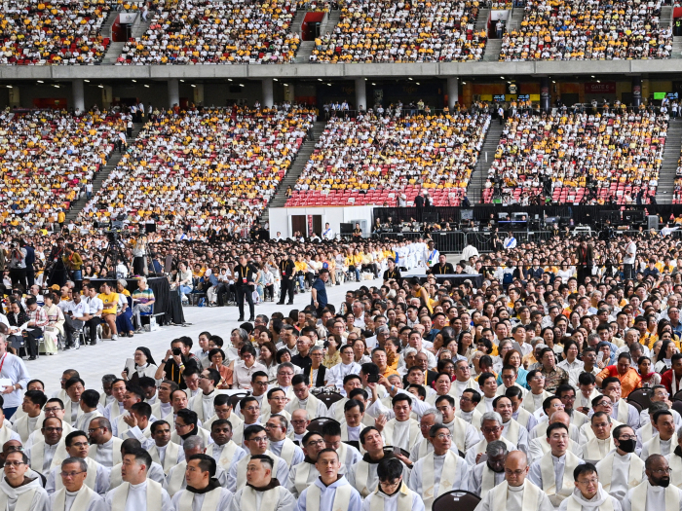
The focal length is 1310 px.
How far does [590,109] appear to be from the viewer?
5812cm

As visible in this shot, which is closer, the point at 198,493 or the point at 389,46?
the point at 198,493

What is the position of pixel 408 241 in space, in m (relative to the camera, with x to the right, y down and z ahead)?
(2.06, -0.41, 39.71)

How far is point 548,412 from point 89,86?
57942 millimetres

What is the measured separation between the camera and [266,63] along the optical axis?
197 ft

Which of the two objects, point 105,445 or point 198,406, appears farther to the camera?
point 198,406

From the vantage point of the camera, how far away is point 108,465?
10139 mm

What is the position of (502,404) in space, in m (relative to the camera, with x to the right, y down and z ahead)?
(1.32, 1.22, 10.65)

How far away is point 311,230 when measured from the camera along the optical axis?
155 ft

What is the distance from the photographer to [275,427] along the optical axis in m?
9.93

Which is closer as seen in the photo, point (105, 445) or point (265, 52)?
point (105, 445)

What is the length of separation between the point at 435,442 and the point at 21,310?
1335 centimetres

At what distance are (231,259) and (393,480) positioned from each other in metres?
22.7

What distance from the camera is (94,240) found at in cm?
4230

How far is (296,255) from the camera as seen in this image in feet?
106

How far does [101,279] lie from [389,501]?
55.6 feet

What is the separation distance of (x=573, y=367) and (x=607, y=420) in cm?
345

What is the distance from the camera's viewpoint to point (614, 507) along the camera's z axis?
8.47m

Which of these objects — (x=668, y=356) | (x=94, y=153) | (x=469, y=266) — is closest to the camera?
(x=668, y=356)

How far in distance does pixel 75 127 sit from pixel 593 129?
927 inches

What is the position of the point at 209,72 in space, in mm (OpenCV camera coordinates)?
(-6013, -8411, 60282)

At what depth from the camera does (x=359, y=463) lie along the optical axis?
9.40 metres

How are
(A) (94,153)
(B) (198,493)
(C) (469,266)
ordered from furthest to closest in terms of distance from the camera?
1. (A) (94,153)
2. (C) (469,266)
3. (B) (198,493)
